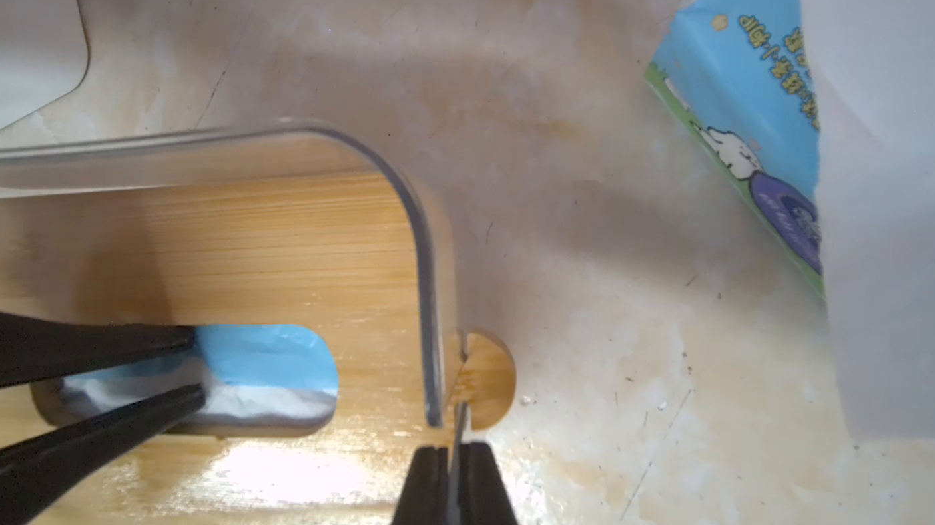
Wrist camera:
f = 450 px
Input: If the jaws kept going straight ahead, would they pass within 4 cm of the tissue box at [729, 72]? Write 1 for yes and 0 for no.
Output: 0
Input: Please report the distance between the lens and the tissue box at [729, 72]. Report lengths in cm.
Output: approx. 12.7 cm
